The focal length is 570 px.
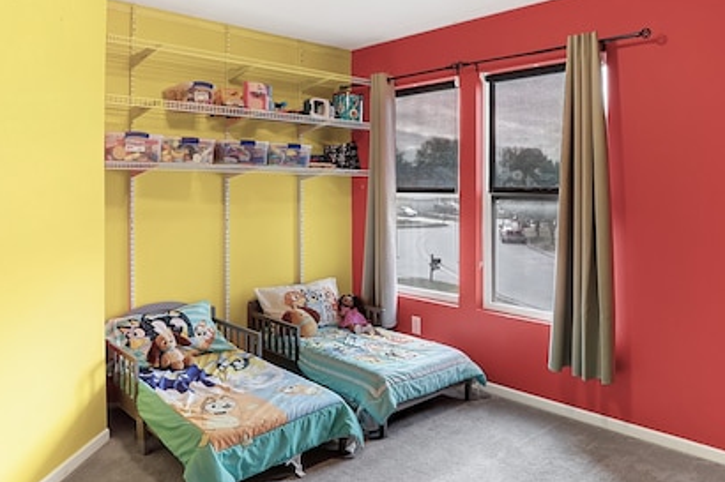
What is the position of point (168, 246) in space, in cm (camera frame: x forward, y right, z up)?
(394, -128, -2)

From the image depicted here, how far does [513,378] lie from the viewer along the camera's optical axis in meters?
3.79

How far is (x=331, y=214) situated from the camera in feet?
15.8

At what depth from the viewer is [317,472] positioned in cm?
294

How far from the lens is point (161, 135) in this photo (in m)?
3.80

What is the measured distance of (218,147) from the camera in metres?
3.81

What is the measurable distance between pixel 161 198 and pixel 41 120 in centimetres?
124

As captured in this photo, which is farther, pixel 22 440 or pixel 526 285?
pixel 526 285

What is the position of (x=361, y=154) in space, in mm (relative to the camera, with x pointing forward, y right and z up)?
(4701, 3, 727)

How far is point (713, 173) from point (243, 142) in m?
2.84

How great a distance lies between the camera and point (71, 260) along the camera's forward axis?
2.96 meters

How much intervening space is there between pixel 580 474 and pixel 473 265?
1549mm

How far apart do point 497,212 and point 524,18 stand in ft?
4.29

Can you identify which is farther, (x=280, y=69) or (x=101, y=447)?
(x=280, y=69)

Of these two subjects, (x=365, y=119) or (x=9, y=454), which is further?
(x=365, y=119)

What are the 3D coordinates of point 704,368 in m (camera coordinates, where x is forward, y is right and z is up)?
(2.86, 1.78, -0.66)

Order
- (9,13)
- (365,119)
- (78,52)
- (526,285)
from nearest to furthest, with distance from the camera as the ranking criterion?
(9,13) < (78,52) < (526,285) < (365,119)

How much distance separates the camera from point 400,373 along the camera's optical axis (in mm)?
3402

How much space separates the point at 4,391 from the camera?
2.56 metres

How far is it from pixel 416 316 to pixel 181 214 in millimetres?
1879

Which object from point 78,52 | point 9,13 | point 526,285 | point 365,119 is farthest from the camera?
point 365,119

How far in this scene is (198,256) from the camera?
409 cm

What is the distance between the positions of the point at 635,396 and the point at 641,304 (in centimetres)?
52
